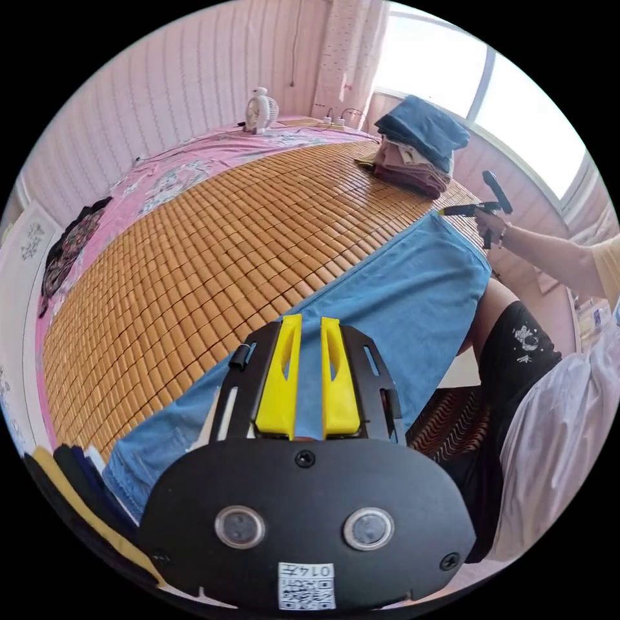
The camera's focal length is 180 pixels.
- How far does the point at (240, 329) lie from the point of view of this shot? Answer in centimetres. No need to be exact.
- 29 centimetres.
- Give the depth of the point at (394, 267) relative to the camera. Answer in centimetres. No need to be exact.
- 36 centimetres.
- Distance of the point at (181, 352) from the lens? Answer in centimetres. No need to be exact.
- 26 centimetres.
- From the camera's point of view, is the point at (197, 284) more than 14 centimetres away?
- Yes.
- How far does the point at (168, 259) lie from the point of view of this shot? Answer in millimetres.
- 340 millimetres.
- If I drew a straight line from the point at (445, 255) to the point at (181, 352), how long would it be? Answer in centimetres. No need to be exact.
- 63 centimetres.
